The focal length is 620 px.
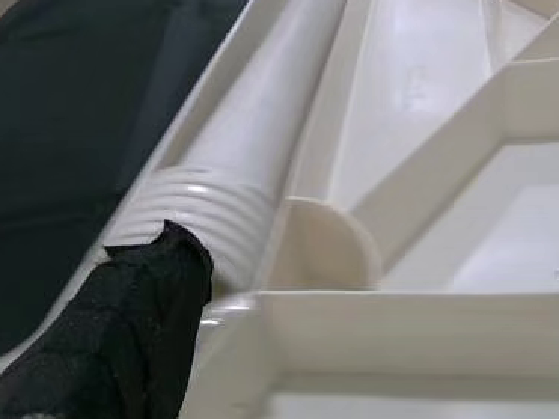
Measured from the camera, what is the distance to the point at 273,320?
6.07 inches

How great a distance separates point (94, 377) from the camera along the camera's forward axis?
0.067 meters

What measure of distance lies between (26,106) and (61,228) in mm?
131

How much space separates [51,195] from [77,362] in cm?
24.1

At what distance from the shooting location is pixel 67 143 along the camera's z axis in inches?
12.89

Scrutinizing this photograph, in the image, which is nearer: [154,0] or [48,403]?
[48,403]

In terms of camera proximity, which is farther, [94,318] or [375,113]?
[375,113]

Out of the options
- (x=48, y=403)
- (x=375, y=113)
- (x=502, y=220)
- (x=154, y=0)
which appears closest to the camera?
(x=48, y=403)

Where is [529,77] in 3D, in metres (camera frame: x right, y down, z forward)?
(0.086, -0.045, 0.201)

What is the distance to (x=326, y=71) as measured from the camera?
0.249 metres

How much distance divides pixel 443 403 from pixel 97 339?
10.1 cm

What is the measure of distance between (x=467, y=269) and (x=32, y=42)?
0.374m

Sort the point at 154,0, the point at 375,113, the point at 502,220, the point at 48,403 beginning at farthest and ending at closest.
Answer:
the point at 154,0 → the point at 375,113 → the point at 502,220 → the point at 48,403

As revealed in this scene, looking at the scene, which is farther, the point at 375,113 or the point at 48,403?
the point at 375,113

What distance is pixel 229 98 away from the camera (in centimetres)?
22.3

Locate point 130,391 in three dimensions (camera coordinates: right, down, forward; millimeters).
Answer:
(-17, 21, 74)

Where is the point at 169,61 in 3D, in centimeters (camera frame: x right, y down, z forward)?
(-6.5, -8.9, 37.8)

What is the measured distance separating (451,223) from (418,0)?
18.5 centimetres

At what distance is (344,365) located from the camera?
0.157m

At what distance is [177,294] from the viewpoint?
9.1cm

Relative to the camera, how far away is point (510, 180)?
0.197 meters

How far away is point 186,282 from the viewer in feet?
0.309
